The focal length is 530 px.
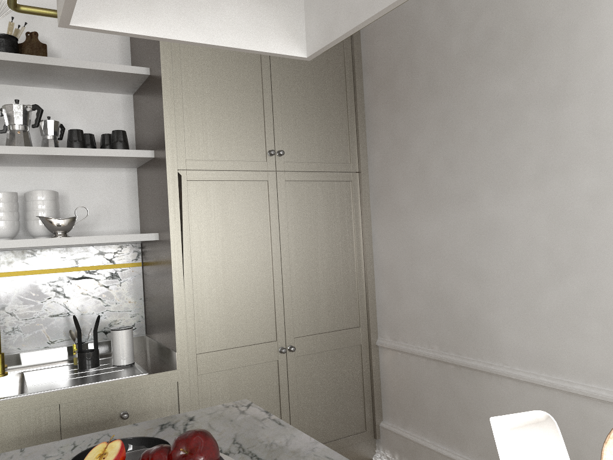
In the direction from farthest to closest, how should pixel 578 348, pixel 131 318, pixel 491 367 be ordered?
pixel 131 318, pixel 491 367, pixel 578 348

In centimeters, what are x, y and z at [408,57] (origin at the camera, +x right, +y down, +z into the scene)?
(47, -80, 245)

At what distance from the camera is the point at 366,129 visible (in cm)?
275

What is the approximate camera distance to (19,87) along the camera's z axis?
8.00ft

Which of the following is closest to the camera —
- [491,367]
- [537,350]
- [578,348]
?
[578,348]

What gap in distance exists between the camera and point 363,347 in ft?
8.92

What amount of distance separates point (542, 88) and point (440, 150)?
20.8 inches

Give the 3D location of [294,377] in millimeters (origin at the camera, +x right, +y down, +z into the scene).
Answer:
(-58, 699, 2513)

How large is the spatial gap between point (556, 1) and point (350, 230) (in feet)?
4.44

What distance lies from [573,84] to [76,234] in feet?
7.19

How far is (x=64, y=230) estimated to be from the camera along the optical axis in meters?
2.26

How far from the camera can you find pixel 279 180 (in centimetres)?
251

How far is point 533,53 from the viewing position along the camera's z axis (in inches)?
74.3

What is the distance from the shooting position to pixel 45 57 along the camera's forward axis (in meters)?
2.18

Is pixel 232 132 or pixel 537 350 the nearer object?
pixel 537 350

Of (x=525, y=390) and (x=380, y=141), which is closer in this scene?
(x=525, y=390)

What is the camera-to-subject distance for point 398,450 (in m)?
2.60

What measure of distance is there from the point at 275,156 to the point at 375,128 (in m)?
0.55

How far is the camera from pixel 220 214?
7.77ft

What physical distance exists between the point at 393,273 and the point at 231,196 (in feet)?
2.88

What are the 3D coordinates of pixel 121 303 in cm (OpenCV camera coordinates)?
(-91, 36, 261)

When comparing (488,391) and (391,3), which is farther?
(488,391)

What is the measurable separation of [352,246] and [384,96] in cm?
76
